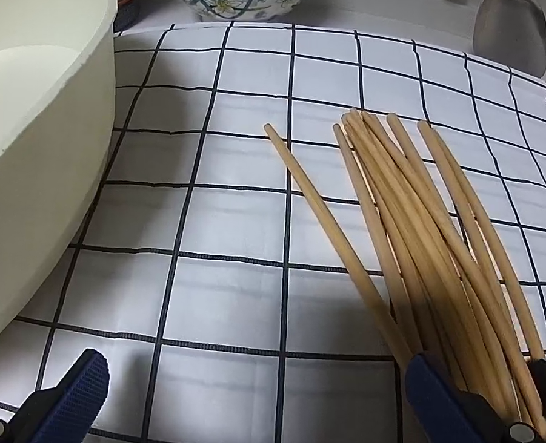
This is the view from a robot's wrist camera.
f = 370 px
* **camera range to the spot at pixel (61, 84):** 92 millimeters
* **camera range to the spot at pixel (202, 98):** 215 millimeters
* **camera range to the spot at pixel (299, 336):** 139 millimeters
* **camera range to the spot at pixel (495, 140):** 232 millimeters
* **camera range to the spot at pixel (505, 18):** 250 millimeters
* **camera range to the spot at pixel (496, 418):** 68 millimeters
